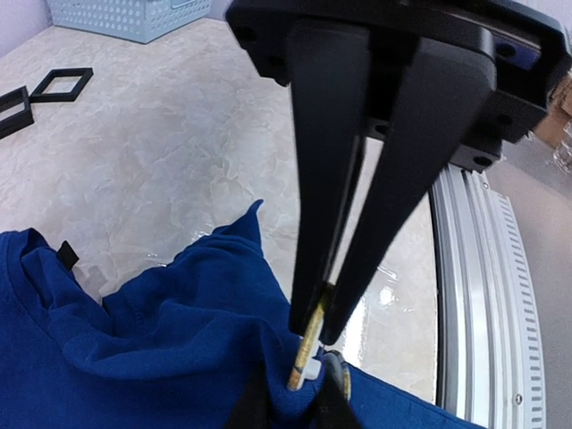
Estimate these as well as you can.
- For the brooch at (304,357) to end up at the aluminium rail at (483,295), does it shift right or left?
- Right
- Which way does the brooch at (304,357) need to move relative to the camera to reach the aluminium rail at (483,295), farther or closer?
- Farther
